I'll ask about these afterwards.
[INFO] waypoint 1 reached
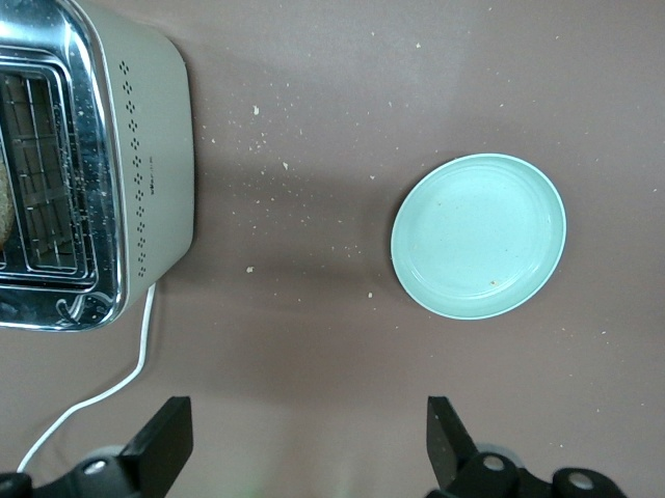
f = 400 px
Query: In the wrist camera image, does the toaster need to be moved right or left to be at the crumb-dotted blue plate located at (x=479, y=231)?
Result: right
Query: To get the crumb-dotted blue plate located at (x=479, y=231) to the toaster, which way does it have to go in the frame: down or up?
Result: up
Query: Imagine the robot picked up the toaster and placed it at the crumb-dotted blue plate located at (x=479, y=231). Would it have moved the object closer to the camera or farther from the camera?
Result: farther
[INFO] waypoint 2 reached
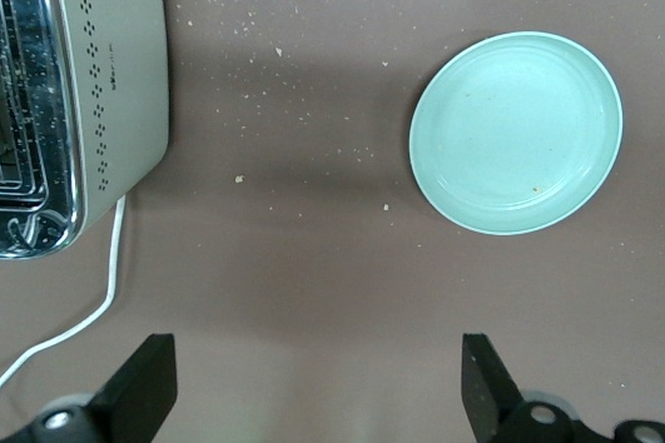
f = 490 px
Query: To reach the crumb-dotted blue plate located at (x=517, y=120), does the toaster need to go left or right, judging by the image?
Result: right
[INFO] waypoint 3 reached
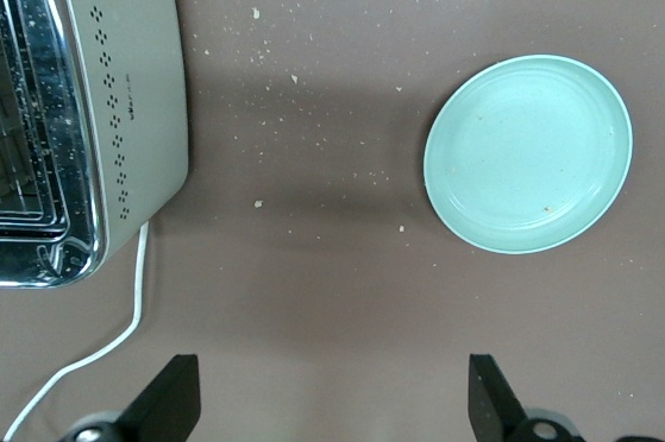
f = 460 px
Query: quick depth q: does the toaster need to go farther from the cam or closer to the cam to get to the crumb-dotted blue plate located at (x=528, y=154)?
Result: farther
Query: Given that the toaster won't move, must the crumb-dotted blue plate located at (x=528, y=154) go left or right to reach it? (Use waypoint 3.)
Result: left
